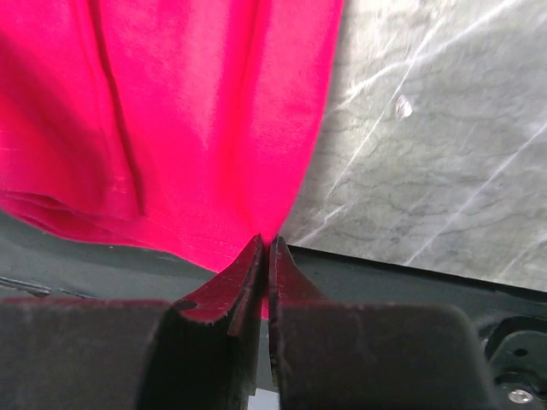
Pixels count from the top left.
Camera distance of point (478, 49)?
1: 4.4 in 2: 3.0 in
-> 1
How far into the scene is point (314, 132), counting from the camera?
1: 1.5 in 2: 2.8 in 3: 0.8 in 4: 5.2 in
-> 4
the depth at point (197, 102)?
1: 9.0 in 2: 25.5 in 3: 15.1 in 4: 5.3 in
-> 4
For this image, is the camera closer to point (329, 231) or not, when compared with point (264, 31)?
1: No 2: Yes
-> 1
how far point (197, 102) from point (314, 132)
1: 1.9 in 2: 8.3 in 3: 4.0 in 4: 17.2 in
-> 1
From the viewpoint of this shot, is point (41, 211) under 9 in away?
1: Yes 2: No
-> 1
Checking: how far is point (129, 328) from my camera right now?
1: 5.1 in 2: 2.6 in 3: 1.3 in 4: 10.3 in
-> 3
